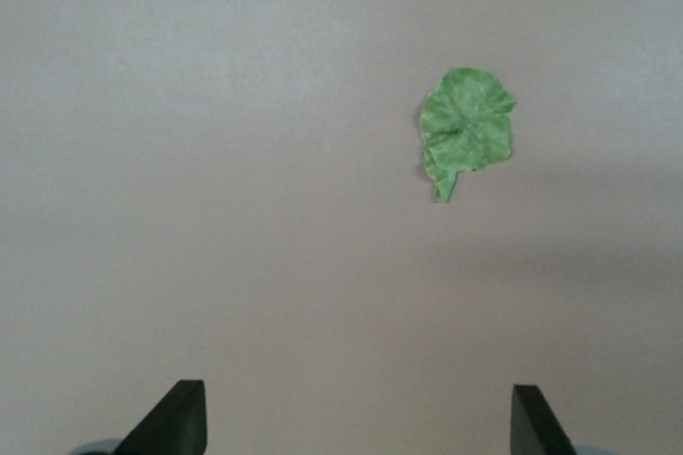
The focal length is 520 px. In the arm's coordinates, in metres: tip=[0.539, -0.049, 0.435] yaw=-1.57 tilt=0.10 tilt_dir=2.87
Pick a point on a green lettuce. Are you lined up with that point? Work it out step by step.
Green lettuce: pixel (466, 134)
Going straight down, the gripper lands at: (393, 200)
Gap right in the image ~ 0.081 m
Gap up in the image ~ 0.074 m
Image right, in the arm's axes = (cos(yaw), sin(yaw)) = (cos(-1.57), sin(-1.57)) = (0.001, -1.000)
Image up, in the arm's axes = (-sin(yaw), cos(yaw)) = (1.000, 0.001)
Move = gap right * image right + gap up * image up = 0.081 * (0.001, -1.000) + 0.074 * (1.000, 0.001) = (0.074, -0.081) m
New position = tip + move = (0.539, -0.049) + (0.074, -0.081) = (0.613, -0.130) m
Distance to move = sqrt(0.074**2 + (-0.081)**2) = 0.110 m
Lined up (within 0.02 m)? 0.110 >= 0.02, so no
